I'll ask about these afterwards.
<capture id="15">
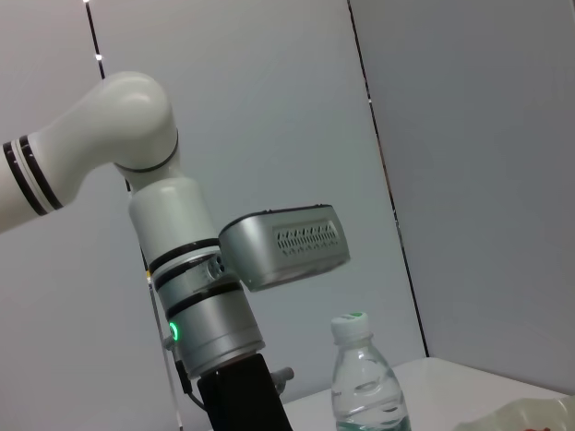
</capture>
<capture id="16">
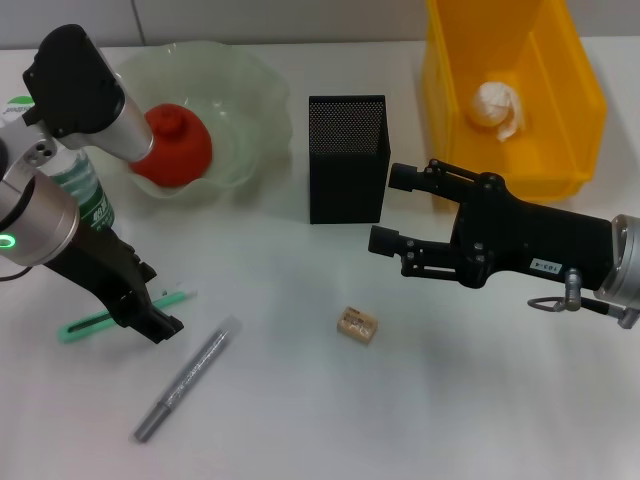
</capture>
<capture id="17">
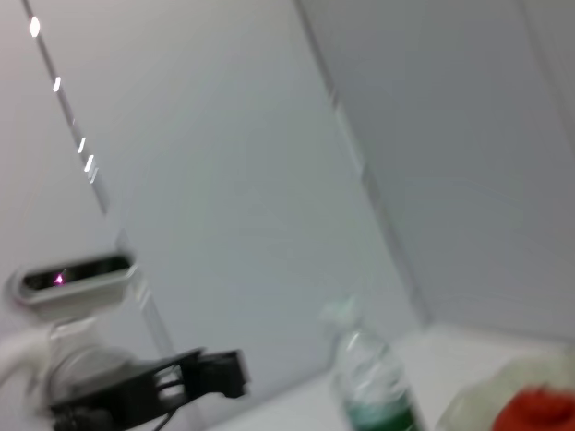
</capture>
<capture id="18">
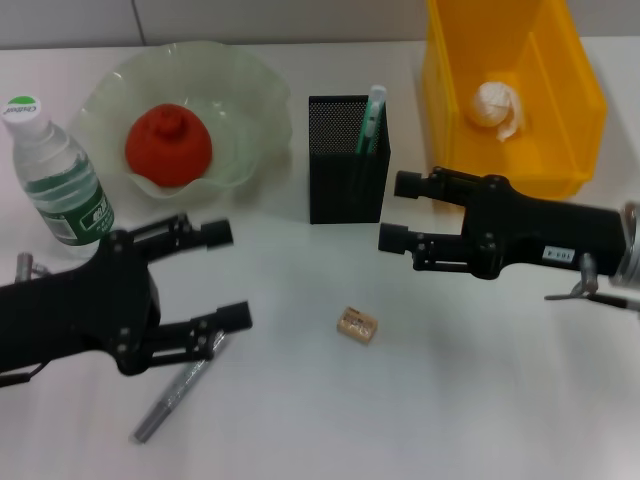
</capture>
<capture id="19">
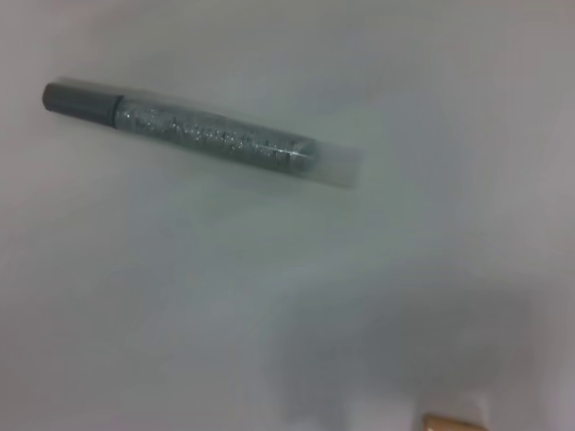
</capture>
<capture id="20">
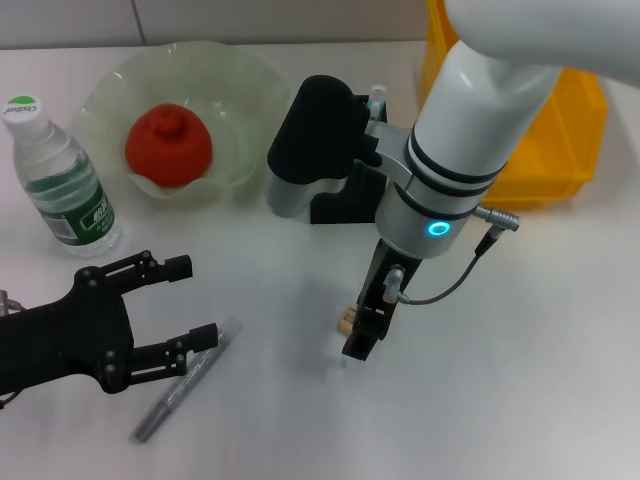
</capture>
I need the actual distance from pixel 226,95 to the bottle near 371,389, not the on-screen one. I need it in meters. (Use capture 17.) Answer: About 0.563 m.
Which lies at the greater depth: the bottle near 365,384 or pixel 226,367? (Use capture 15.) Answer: That's the bottle near 365,384.
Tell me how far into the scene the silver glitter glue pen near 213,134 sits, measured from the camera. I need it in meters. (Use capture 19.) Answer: That's 0.217 m.
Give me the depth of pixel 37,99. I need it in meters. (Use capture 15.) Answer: 0.786 m or so.
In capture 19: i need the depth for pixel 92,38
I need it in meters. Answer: Roughly 0.241 m.
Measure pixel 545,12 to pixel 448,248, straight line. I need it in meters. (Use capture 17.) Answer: Roughly 0.366 m.
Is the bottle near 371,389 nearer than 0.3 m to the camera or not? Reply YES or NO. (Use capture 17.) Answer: NO
